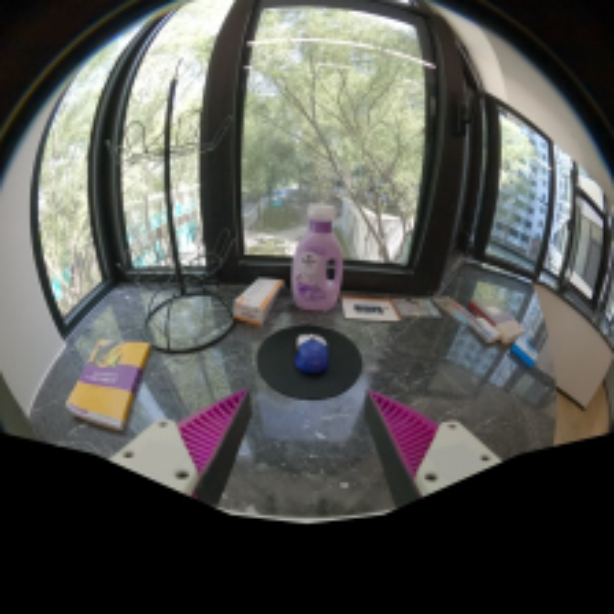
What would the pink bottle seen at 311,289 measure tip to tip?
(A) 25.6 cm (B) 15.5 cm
A
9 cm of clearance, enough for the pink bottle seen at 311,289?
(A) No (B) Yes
A
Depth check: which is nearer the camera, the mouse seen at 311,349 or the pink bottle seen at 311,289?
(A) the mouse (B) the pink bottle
A
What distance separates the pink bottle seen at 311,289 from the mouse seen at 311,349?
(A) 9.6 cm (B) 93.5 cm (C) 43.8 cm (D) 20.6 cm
D
